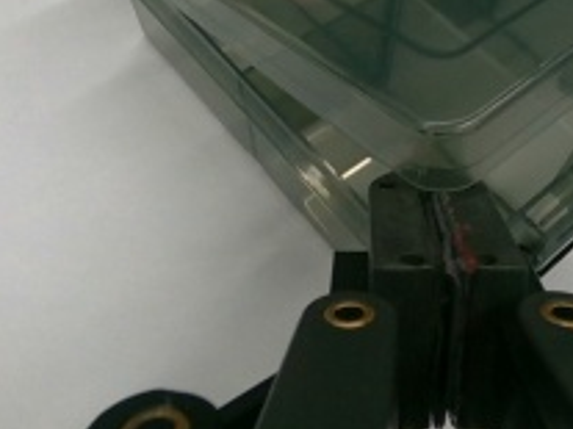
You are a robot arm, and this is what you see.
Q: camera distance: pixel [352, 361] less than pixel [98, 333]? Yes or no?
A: Yes
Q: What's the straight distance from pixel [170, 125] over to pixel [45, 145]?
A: 3.5 centimeters
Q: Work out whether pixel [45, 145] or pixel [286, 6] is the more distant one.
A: Pixel [45, 145]
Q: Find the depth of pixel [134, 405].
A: 6.5 centimeters
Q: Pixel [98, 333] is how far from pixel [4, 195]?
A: 4.9 centimeters
